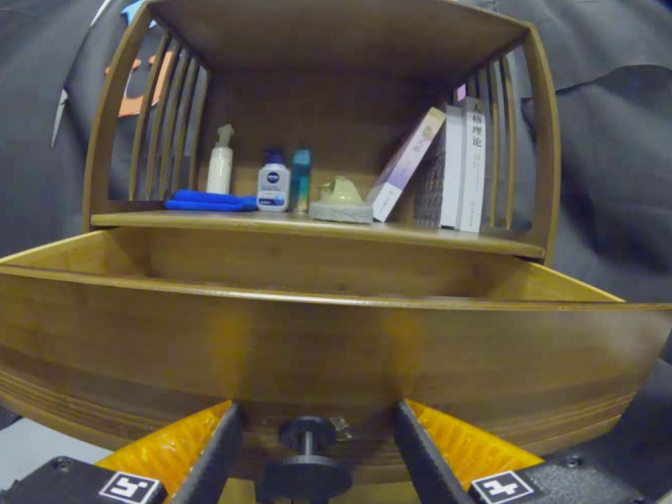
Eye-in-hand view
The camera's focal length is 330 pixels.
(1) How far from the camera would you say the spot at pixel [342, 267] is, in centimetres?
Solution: 40.2 cm
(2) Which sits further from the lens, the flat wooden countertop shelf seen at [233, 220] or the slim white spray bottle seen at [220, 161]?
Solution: the slim white spray bottle
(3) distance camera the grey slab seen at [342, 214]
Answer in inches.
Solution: 14.0 in
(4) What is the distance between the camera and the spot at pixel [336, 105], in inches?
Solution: 24.6 in
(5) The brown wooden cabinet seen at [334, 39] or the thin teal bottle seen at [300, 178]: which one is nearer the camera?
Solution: the brown wooden cabinet
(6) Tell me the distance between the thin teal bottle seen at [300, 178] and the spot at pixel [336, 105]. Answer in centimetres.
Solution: 20.3 cm
